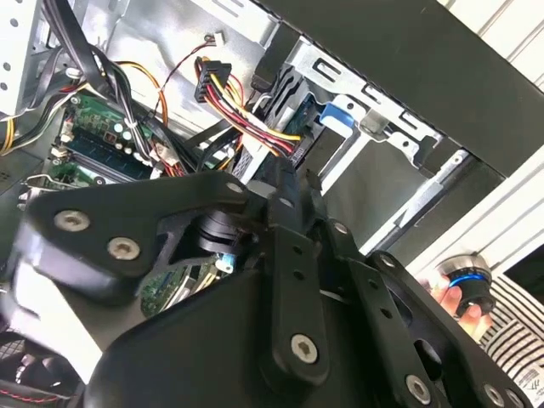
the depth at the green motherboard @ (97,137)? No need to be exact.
318mm
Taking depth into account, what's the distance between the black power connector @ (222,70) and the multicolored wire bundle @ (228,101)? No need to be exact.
16mm
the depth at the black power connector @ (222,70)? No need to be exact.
176mm
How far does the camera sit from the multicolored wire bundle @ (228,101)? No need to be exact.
176mm
